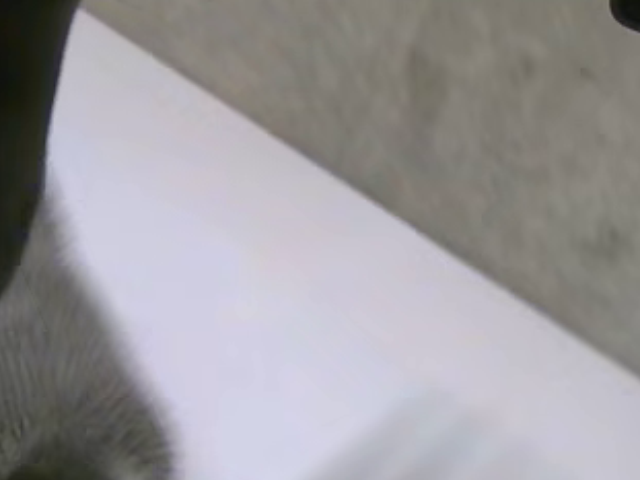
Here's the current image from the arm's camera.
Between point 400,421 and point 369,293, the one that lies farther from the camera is point 369,293.
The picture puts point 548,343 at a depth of 56.0 cm.
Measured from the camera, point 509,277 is 60.3 cm away.
